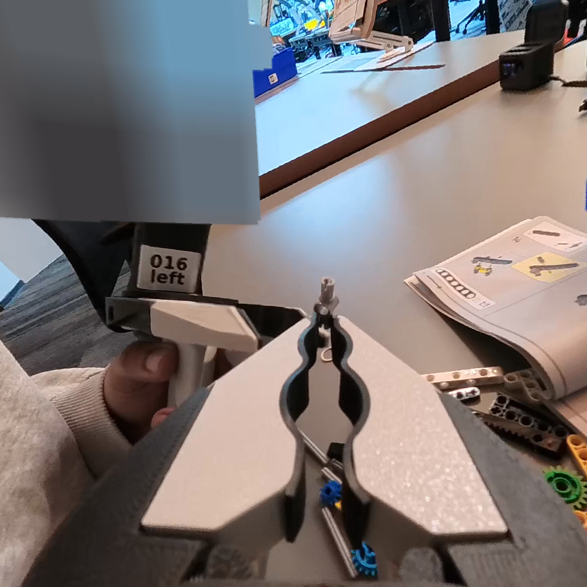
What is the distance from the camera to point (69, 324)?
2791 mm

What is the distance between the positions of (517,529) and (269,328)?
0.476ft

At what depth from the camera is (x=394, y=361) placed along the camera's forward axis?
0.337ft

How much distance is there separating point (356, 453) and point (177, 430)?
1.54 inches

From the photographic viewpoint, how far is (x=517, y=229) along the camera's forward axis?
1.082 ft

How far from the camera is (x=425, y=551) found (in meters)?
0.053

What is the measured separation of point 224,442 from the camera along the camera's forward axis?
0.077 meters

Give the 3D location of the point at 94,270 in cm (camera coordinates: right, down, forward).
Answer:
(-50.8, -4.5, 105.5)

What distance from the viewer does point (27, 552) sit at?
203 millimetres

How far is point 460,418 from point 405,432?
0.046ft

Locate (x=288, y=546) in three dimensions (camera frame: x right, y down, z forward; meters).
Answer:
(-0.003, 0.138, 0.188)

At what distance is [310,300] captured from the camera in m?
0.379

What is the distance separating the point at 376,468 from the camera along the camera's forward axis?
0.226ft

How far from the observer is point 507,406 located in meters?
0.194

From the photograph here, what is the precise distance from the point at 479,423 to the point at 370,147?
0.683m

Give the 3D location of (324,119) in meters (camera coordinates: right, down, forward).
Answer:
(0.074, -0.364, 0.887)
